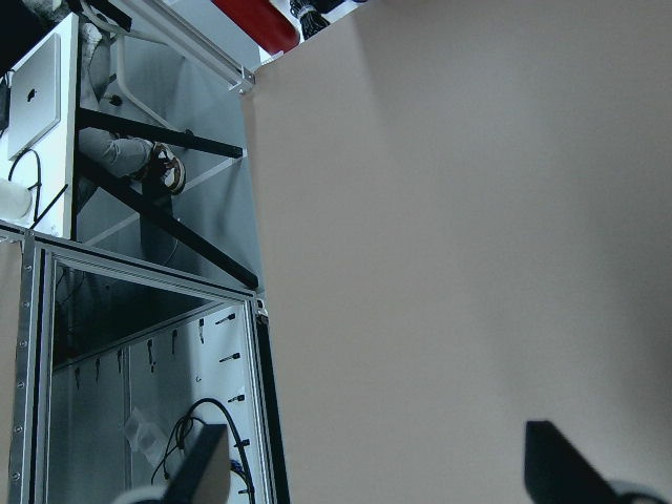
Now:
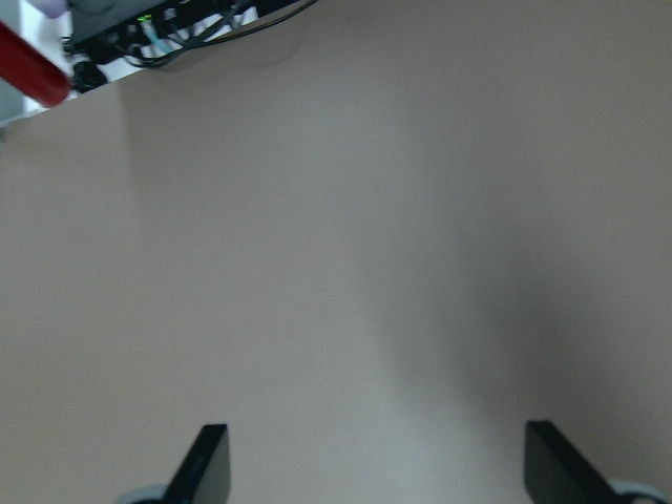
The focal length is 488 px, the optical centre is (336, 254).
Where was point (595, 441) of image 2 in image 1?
out of view
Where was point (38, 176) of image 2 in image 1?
[291, 105]
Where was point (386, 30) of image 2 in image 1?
out of view
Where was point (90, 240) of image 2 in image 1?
[343, 149]
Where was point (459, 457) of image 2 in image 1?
out of view
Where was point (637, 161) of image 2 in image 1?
out of view
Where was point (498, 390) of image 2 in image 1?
out of view
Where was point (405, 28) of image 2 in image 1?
out of view
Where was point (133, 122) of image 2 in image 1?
[369, 44]
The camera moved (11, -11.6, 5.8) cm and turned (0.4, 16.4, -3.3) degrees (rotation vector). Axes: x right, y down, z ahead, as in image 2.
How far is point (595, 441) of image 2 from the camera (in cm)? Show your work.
In image 1: out of view, so can't triangulate
Depth ≈ 37.2 cm
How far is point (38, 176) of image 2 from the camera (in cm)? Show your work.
In image 1: (291, 105)
Lens distortion: small
Without the rotation = (291, 105) rotated by (-0.4, -16.4, 3.3) degrees = (152, 92)
Parallax in x = 152 − 38 = 114 px
Pixels from centre = 152 − 336 = -184 px
Depth = (focal length × move right − pixels from centre × move ahead) / parallax = (488 × 11 − (-184) × 5.8) / 114 = (5368 − (-1067.2)) / 114 = 6435.2 / 114 = 56.4 cm
